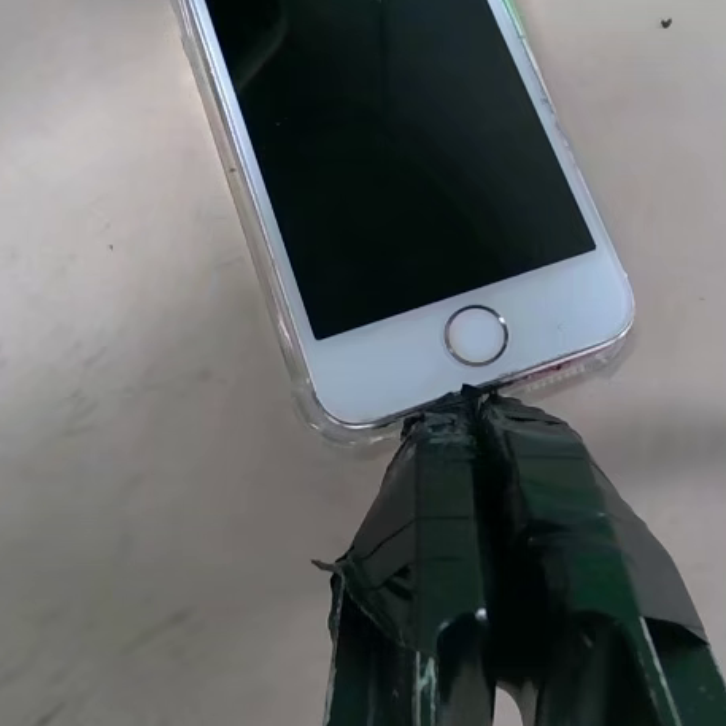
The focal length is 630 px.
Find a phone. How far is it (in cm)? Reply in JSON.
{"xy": [434, 251], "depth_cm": 10.8}
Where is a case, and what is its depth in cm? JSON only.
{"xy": [193, 18], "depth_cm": 11.6}
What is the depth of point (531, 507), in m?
0.065
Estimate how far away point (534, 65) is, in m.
0.122
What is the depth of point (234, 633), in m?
0.100
